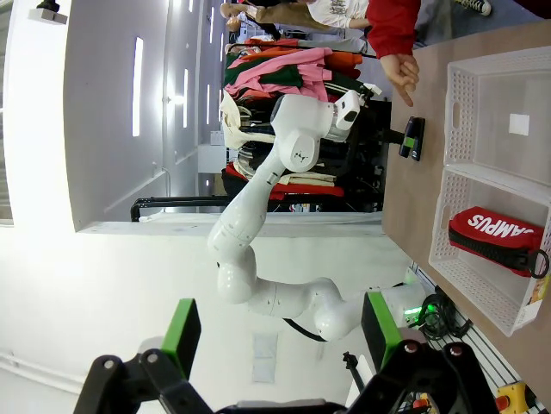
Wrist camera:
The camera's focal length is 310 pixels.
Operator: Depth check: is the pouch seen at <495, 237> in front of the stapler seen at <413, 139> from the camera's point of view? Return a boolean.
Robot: True
